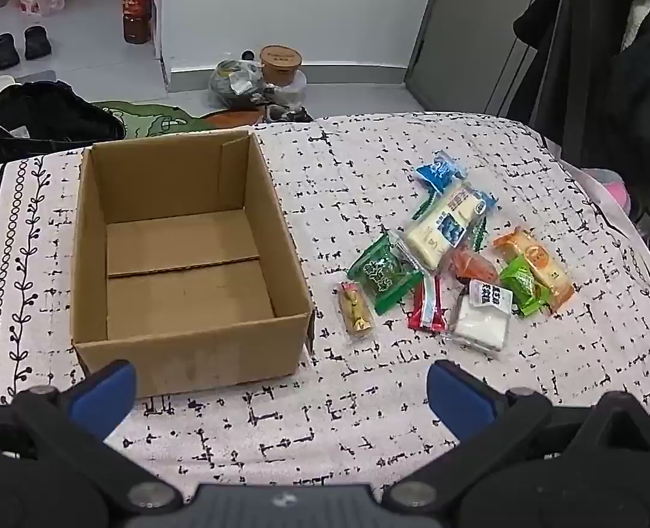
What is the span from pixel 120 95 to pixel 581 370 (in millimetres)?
1484

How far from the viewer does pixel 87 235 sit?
31.6 cm

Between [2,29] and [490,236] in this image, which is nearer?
[490,236]

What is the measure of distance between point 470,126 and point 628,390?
433mm

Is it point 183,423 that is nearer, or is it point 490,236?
point 183,423

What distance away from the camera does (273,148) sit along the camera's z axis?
52.7 cm

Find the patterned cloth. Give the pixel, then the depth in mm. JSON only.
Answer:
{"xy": [348, 192], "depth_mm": 508}

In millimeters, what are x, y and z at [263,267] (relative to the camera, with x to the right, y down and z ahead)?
(-56, 4, 404)

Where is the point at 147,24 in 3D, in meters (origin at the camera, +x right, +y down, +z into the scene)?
(-0.682, -0.951, 1.483)

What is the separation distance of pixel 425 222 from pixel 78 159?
1.303 feet

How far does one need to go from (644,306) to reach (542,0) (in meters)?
0.620

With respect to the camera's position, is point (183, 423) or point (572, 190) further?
point (572, 190)

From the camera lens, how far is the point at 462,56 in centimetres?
136.8

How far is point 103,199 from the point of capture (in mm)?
388

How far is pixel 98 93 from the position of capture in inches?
51.52

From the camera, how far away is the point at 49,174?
438 millimetres

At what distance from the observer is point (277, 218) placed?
33.2cm

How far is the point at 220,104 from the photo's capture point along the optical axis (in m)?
1.354
